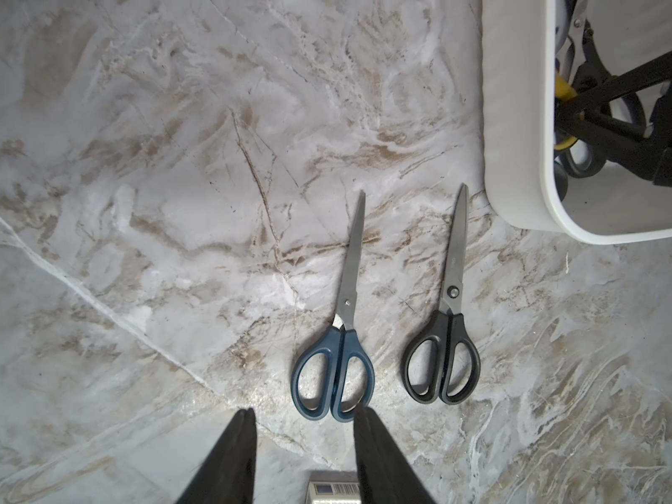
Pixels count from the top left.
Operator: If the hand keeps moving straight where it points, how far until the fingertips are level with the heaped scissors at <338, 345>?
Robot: 10.2 cm.
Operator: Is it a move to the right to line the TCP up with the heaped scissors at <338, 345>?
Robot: Yes.
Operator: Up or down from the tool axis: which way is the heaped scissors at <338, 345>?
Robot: Down.
